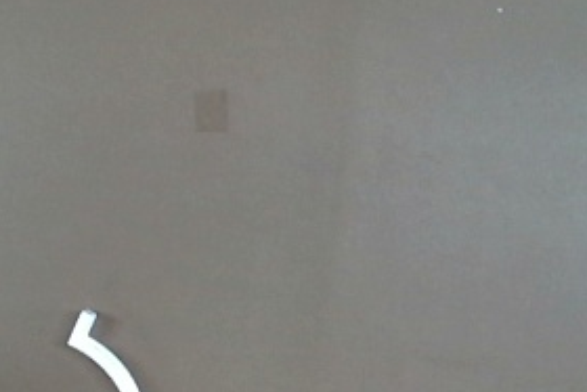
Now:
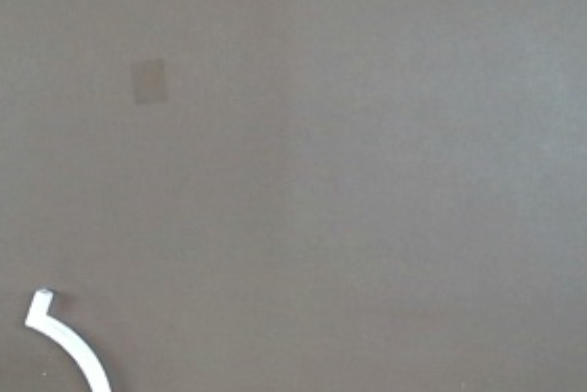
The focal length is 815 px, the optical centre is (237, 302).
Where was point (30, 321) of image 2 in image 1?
[71, 341]
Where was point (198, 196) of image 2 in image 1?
[251, 227]
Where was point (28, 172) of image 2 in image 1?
[82, 192]
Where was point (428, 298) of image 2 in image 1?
[473, 347]
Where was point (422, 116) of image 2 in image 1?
[479, 165]
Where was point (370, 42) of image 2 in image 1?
[433, 89]
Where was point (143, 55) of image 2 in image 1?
[207, 84]
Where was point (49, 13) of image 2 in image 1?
[117, 36]
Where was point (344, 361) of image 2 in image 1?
out of view
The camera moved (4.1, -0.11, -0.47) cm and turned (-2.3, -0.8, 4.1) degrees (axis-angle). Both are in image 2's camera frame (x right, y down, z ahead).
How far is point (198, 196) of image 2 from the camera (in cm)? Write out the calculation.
In image 1: (251, 227)
Lens distortion: small
With the camera's turn undone = (251, 227) rotated by (2.3, 0.8, -4.1) degrees = (256, 193)
Shift in x = 256 - 198 = 58 px
Pixels from centre = 256 - 237 = 19 px
Depth = (focal length · move right - pixels from centre · move ahead) / shift = (815 · 4.1 - 19 · (-0.47)) / 58 = (3341.5 - (-8.93)) / 58 = 3350.43 / 58 = 57.8 cm
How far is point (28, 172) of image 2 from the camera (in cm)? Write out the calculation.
In image 1: (82, 192)
Lens distortion: small
With the camera's turn undone = (82, 192) rotated by (2.3, 0.8, -4.1) degrees = (84, 170)
Shift in x = 84 - 28 = 56 px
Pixels from centre = 84 - 237 = -153 px
Depth = (focal length · move right - pixels from centre · move ahead) / shift = (815 · 4.1 - (-153) · (-0.47)) / 56 = (3341.5 - 71.91) / 56 = 3269.59 / 56 = 58.4 cm
